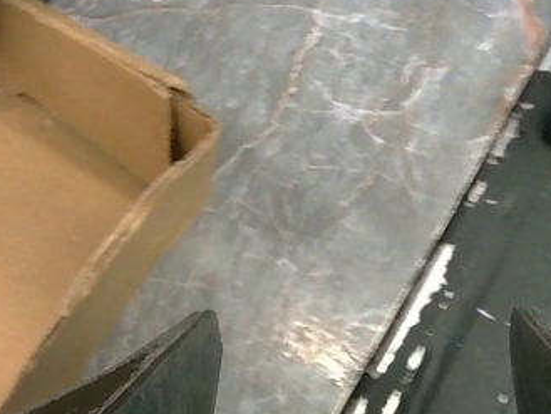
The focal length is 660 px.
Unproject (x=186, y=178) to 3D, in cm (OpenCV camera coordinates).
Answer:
(-2.1, -0.7, 16.1)

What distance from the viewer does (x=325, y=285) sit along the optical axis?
19.7 centimetres

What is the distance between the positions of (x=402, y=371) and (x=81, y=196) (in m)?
0.107

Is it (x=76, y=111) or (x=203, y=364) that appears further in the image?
(x=76, y=111)

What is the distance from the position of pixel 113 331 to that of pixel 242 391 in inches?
1.57

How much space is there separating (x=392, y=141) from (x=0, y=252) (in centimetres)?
12.1

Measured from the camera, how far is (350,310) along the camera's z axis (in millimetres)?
194

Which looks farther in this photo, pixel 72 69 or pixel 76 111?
pixel 76 111

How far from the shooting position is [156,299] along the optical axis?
7.60 inches

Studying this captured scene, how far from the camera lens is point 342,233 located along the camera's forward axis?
0.202 meters

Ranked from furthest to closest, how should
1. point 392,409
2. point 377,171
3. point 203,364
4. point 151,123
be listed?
point 377,171 → point 392,409 → point 151,123 → point 203,364

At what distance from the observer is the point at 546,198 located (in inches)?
8.21

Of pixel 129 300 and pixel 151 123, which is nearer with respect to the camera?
pixel 151 123

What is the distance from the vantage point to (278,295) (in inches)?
7.67

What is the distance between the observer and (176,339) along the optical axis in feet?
0.417

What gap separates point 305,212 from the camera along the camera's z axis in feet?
0.670

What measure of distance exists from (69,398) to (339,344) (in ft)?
0.338

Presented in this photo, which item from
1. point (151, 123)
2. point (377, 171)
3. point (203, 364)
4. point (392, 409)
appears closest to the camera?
point (203, 364)

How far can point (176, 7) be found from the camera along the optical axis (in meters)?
0.226

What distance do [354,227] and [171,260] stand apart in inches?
2.20

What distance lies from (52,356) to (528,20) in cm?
19.2

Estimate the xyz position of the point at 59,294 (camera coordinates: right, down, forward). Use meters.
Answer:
(-0.060, 0.025, 0.192)

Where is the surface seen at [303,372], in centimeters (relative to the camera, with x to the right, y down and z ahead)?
(0.8, 4.8, 18.8)
